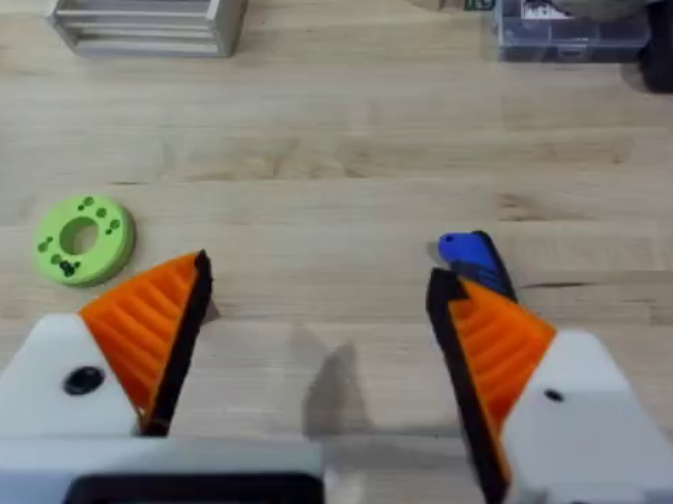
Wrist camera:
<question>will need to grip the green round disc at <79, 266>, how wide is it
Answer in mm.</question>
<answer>approx. 92 millimetres</answer>
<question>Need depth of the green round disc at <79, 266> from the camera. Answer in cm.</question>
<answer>approx. 46.2 centimetres</answer>
